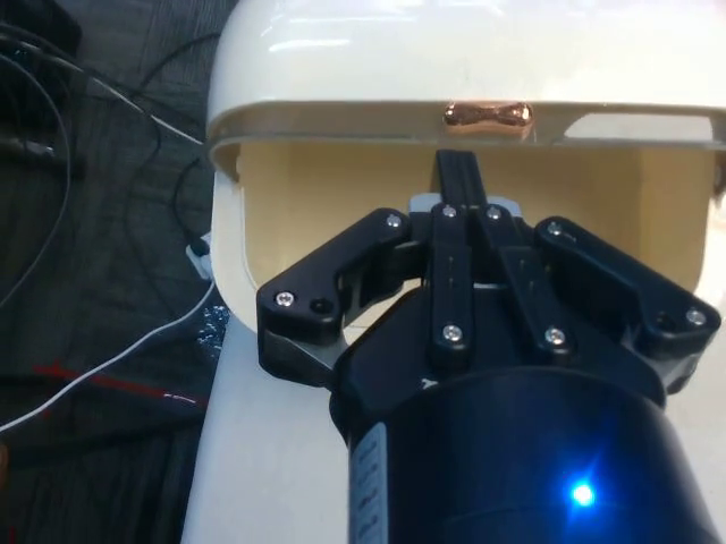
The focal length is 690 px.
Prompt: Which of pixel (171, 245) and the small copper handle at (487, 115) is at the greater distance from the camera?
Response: pixel (171, 245)

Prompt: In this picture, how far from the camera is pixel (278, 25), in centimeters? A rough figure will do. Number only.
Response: 36

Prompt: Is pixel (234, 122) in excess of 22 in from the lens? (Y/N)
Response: N

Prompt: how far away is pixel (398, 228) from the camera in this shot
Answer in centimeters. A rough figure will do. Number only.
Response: 19

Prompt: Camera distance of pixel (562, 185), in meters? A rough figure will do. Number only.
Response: 0.60

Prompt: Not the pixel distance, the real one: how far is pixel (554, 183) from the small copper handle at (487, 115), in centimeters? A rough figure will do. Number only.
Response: 28

